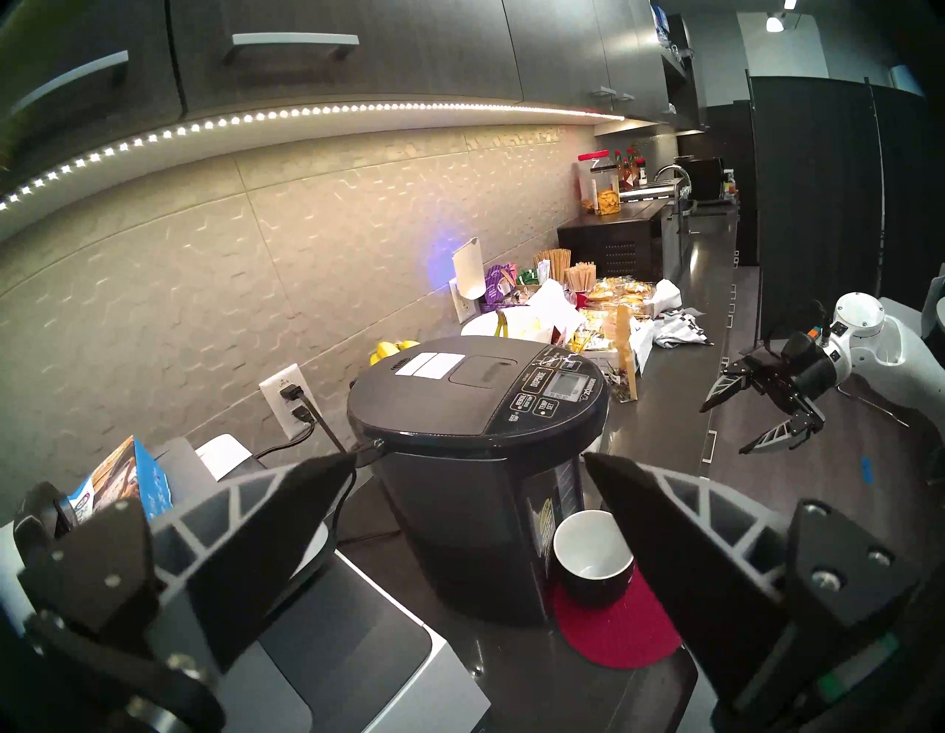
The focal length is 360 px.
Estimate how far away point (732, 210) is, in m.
2.443
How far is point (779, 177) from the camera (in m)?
1.762
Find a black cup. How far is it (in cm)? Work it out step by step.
Position in the image: (592, 553)
Endpoints: (570, 516), (614, 601)
Apparent size = √((614 - 570)² + (601 - 516)²) = 96 px
Actual size ≈ 11.3 cm
Distance from the camera = focal length × actual size / apparent size = 360 × 11.3 / 96 = 42.4 cm
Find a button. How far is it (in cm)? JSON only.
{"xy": [546, 408], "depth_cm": 30.6}
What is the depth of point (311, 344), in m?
0.647
